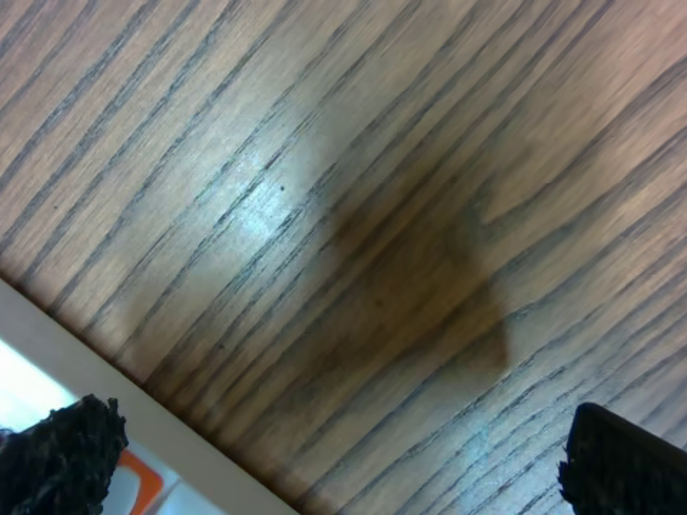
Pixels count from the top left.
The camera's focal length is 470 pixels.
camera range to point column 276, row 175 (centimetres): 11.3
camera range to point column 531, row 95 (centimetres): 11.1
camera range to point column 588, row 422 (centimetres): 8.7
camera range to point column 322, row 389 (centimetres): 12.1
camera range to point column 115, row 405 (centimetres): 10.6
